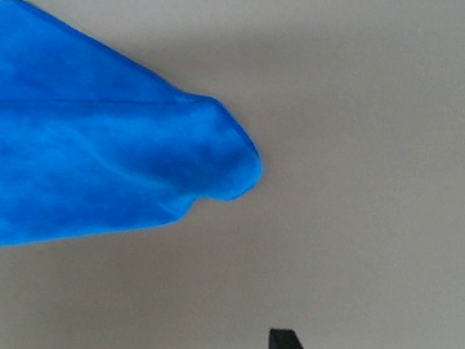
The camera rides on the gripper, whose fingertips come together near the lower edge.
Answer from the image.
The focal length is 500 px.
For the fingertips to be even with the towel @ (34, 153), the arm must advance twenty-four centimetres.
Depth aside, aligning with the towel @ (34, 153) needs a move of nine centimetres left and four centimetres up.
